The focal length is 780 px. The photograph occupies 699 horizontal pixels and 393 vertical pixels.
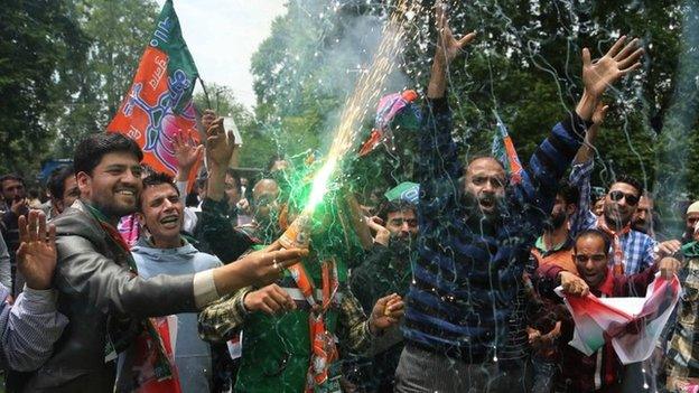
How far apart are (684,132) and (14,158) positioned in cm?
2011

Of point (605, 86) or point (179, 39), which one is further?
point (179, 39)

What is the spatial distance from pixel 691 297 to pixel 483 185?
1.96 metres

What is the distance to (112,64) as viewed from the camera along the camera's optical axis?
37375mm

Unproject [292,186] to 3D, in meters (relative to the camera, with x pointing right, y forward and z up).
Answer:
(-0.28, 3.89, 0.05)

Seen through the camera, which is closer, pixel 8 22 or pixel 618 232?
pixel 618 232

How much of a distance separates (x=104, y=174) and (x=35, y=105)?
69.1ft

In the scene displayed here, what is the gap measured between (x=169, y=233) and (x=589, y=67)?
238 centimetres

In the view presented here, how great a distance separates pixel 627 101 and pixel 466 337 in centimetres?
362

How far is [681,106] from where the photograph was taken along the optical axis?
915 cm

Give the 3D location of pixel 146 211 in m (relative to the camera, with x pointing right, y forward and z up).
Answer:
(-1.14, 4.38, -0.08)

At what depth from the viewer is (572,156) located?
3.62 metres

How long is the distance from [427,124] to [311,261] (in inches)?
34.8

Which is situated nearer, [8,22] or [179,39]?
[179,39]

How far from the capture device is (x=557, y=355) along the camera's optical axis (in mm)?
4562

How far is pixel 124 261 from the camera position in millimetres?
3328

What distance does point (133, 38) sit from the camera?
32.5 metres

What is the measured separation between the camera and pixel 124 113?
21.4ft

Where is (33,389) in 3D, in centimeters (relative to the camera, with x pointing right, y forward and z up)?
(-121, 297, -74)

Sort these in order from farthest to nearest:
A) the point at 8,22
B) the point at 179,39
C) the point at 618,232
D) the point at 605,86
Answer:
the point at 8,22, the point at 179,39, the point at 618,232, the point at 605,86

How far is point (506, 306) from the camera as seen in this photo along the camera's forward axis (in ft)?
12.1

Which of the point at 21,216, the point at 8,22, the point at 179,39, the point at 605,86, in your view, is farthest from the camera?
the point at 8,22

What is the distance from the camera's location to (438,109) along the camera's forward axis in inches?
143
